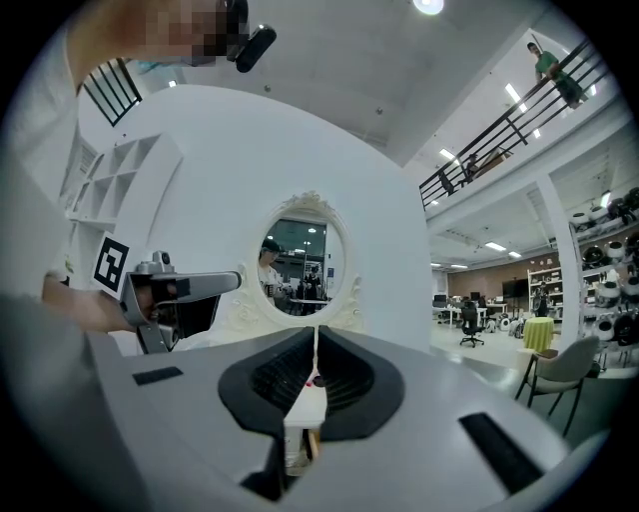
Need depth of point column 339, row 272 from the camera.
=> 82.8 cm
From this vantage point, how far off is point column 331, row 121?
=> 329.2 cm
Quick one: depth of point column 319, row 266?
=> 82.0 cm
